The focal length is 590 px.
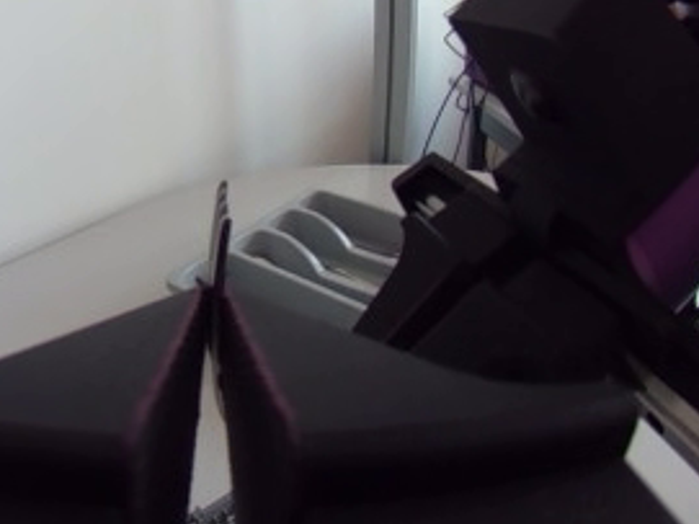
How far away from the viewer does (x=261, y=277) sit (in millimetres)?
622

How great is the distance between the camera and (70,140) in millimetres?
713

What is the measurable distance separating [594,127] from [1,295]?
0.691 m

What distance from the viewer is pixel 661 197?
0.112 m

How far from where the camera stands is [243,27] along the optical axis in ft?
3.046

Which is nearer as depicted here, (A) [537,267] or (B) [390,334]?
(A) [537,267]

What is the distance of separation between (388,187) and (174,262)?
1.243 feet

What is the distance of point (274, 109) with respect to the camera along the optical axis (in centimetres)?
107.2

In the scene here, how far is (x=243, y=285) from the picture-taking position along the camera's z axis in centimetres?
63.5

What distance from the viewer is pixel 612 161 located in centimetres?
10.8

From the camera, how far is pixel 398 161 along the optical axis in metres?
1.037

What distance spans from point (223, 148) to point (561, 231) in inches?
35.96

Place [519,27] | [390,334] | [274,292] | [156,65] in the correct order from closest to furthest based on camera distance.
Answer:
[519,27] → [390,334] → [274,292] → [156,65]

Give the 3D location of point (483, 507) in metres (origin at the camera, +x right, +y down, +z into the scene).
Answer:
(0.011, 0.020, 0.043)

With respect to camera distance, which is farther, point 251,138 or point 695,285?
point 251,138

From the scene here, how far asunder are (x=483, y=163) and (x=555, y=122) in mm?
1538

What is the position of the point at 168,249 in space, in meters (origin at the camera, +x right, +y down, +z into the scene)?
(-0.235, -0.014, 0.741)

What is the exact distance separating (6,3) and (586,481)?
737mm

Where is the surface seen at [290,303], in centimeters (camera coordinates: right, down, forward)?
(-6.1, 4.3, 61.2)

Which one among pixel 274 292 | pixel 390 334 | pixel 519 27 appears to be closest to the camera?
pixel 519 27

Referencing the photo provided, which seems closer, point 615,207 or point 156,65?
point 615,207

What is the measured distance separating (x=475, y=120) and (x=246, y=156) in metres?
0.706

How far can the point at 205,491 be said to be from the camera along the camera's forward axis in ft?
1.418
